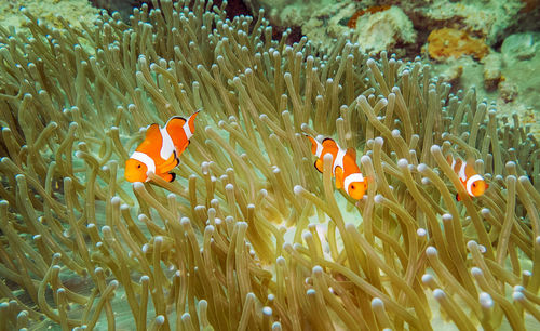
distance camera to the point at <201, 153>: 420 mm
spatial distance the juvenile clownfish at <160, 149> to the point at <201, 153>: 71 mm
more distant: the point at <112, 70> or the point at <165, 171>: the point at <112, 70>
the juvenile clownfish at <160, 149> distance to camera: 352 mm
